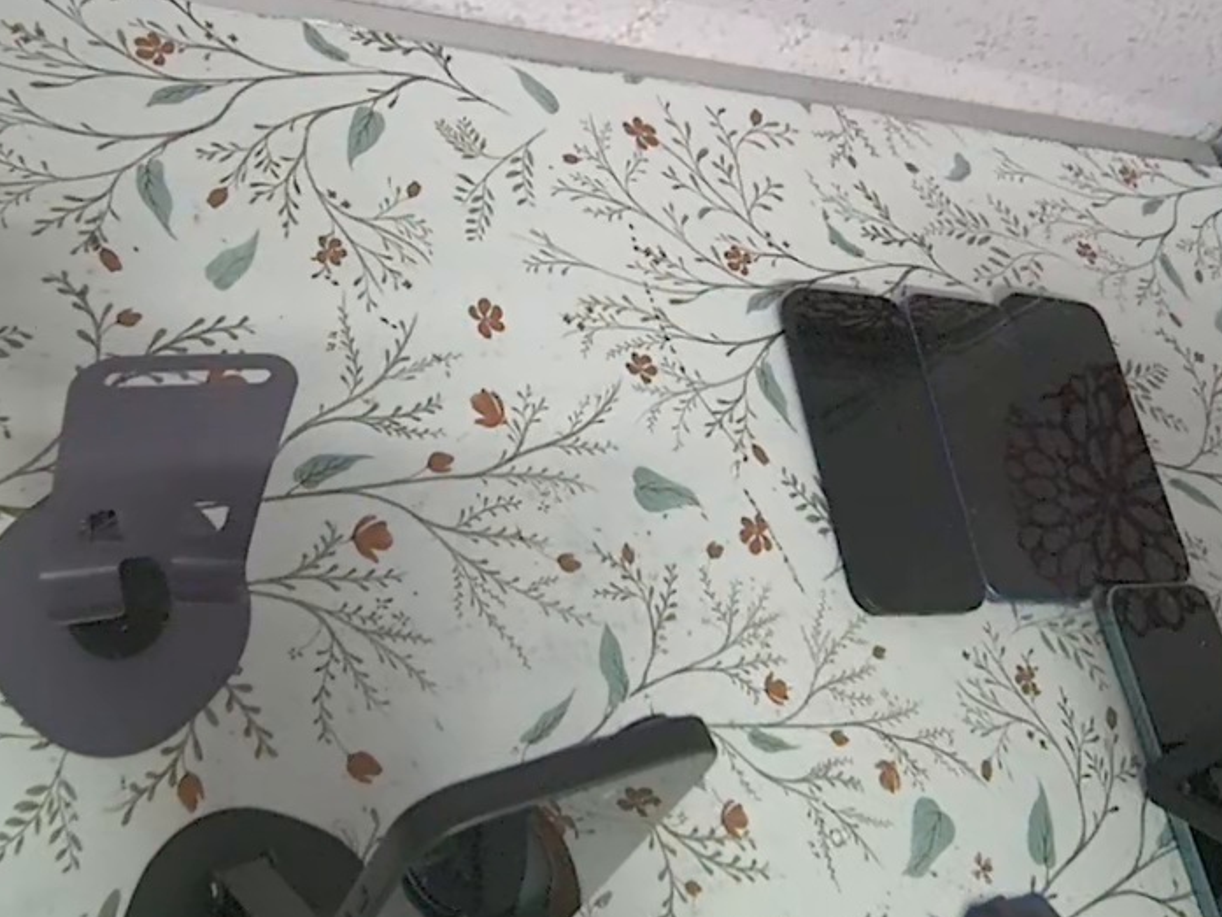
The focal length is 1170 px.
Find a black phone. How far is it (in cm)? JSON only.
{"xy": [847, 337], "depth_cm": 54.4}
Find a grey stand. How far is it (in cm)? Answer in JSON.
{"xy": [111, 579], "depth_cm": 32.5}
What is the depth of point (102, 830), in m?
0.343
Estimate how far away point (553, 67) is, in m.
0.565
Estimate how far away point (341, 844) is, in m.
0.365
